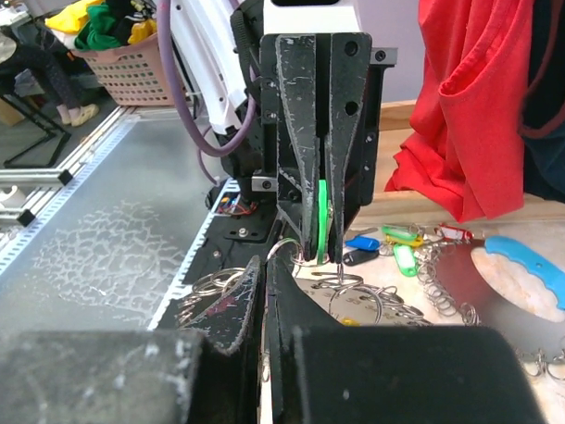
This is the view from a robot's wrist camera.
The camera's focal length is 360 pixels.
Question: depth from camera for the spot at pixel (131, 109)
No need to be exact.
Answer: 0.96 m.

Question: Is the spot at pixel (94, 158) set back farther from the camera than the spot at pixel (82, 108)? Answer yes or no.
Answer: No.

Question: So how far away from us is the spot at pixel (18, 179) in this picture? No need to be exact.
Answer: 0.80 m.

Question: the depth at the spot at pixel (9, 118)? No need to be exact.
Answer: 3.32 m.

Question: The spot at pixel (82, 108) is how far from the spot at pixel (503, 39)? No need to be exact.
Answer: 3.34 m.

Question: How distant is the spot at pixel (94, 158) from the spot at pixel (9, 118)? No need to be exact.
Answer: 3.36 m.

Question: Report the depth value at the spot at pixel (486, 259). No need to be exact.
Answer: 0.43 m.

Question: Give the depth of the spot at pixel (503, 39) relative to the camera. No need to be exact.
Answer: 0.29 m.

